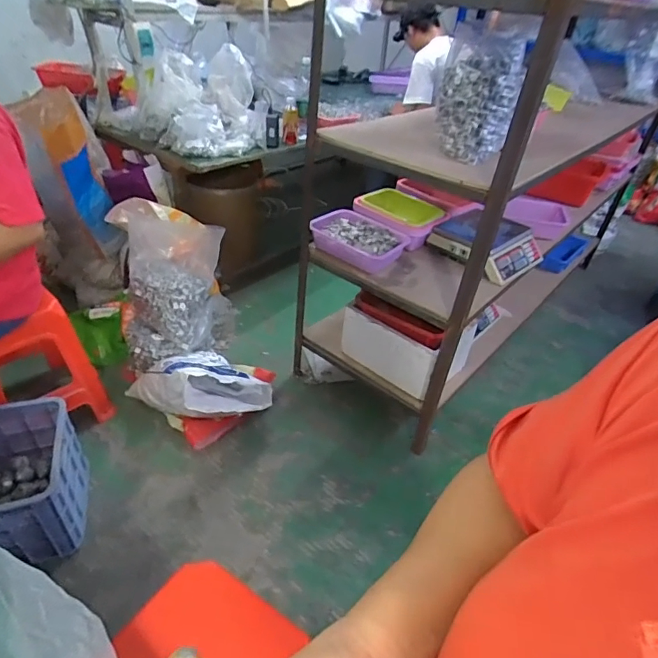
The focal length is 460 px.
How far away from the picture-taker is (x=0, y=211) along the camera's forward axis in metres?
1.09

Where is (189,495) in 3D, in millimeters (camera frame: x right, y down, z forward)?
(-436, 519, 1435)

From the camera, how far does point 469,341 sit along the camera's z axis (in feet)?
5.38

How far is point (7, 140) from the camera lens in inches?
42.36

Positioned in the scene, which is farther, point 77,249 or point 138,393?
point 77,249

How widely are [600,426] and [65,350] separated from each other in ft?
5.41

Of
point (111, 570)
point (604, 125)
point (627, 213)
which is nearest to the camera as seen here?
point (111, 570)

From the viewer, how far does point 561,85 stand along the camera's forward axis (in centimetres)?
146.6

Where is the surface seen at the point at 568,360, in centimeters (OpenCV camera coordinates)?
(97.5, 12.8, 187.6)

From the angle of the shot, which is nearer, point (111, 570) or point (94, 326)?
point (111, 570)

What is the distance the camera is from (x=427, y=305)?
1269mm

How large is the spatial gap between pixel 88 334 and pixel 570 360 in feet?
6.59

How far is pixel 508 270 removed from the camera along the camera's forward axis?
1.36 meters

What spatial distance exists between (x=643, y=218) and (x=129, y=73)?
269.2cm

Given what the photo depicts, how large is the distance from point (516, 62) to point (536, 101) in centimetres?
15.3

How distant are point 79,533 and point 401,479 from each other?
95.1 cm

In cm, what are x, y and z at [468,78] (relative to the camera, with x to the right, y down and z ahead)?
(30.3, -54.5, 100.3)

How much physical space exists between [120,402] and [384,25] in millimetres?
1893

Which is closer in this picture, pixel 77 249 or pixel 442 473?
pixel 442 473

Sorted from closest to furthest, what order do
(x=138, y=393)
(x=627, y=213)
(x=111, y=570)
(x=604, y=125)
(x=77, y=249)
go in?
1. (x=111, y=570)
2. (x=604, y=125)
3. (x=138, y=393)
4. (x=77, y=249)
5. (x=627, y=213)

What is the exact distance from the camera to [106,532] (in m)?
1.35

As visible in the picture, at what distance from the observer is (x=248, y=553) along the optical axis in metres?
1.30

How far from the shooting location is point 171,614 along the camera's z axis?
0.77 m
